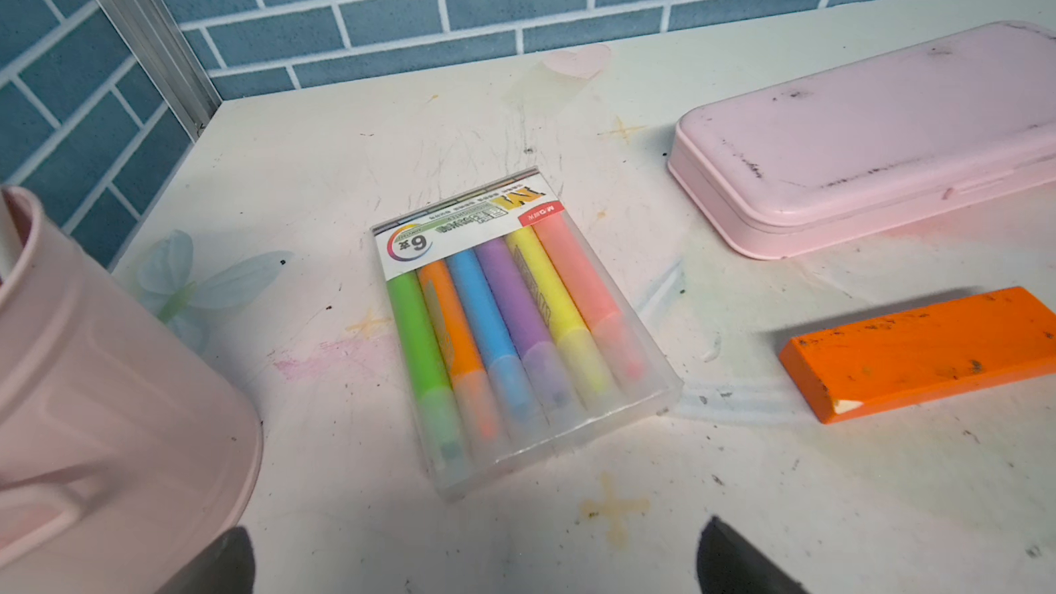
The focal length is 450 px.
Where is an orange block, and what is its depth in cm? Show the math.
Position in the image: (936, 353)
Edge pixels: (927, 306), (947, 397)
Apparent size = sqrt((947 - 927)^2 + (397 - 306)^2) = 93 px
Actual size: about 3.2 cm
Depth = focal length * actual size / apparent size = 450 * 3.2 / 93 = 15.5 cm
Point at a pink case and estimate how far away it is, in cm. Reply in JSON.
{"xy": [905, 138], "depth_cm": 20.3}
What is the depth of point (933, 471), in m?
0.15
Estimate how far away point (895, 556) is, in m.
0.14
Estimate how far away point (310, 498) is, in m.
0.18
